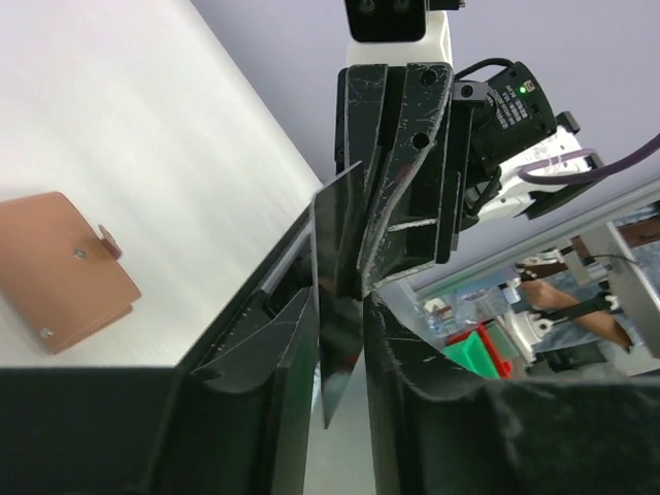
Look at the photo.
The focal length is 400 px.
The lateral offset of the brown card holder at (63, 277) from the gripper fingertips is 19.3 centimetres to the left.
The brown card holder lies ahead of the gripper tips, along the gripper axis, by 8.1 centimetres.
